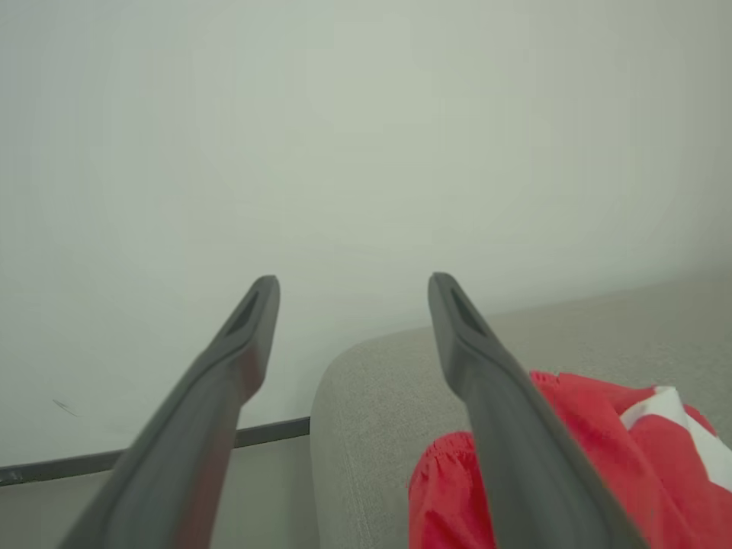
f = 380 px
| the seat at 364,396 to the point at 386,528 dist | 0.161 m |
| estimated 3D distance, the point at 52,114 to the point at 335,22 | 0.454 m |
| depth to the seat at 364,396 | 0.449 m |
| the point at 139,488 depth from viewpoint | 0.052 m |
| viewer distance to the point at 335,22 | 0.588 m |
